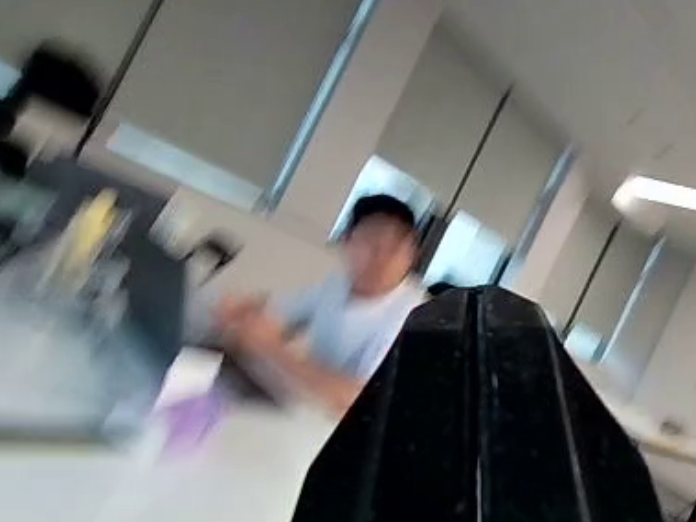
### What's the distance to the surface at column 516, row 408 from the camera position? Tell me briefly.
Roughly 2.4 inches from the viewpoint.

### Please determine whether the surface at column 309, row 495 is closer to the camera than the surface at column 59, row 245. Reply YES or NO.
YES

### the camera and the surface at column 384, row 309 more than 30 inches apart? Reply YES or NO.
YES

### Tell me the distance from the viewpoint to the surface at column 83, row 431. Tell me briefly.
Somewhere near 30.2 inches.

